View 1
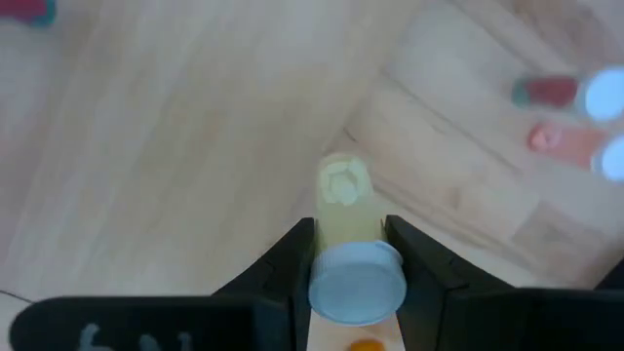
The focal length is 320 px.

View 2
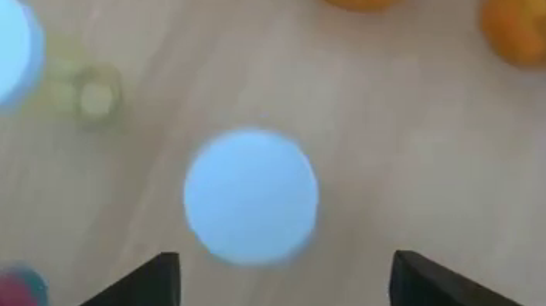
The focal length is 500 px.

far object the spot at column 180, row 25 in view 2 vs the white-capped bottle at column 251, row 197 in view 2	The spot at column 180, row 25 in view 2
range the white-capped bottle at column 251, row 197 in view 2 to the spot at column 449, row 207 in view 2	85mm
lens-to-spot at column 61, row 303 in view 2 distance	163mm
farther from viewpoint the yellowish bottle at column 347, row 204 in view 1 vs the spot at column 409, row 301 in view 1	The yellowish bottle at column 347, row 204 in view 1
